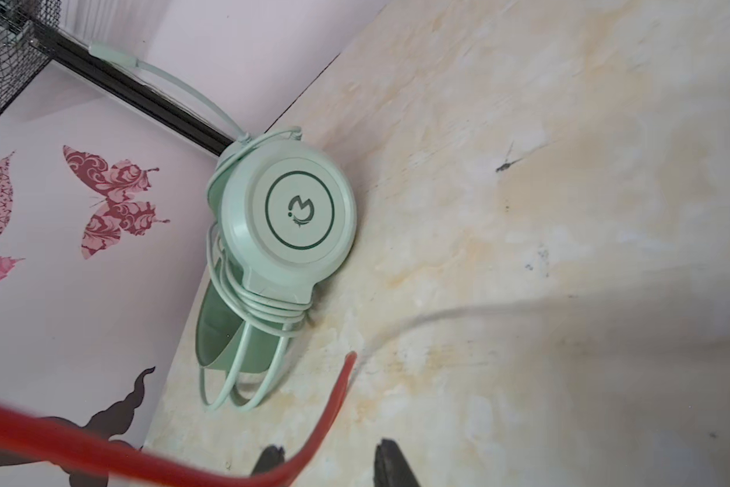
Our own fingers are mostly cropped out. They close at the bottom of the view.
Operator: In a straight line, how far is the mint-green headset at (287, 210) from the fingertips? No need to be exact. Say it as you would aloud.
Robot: Nineteen centimetres.
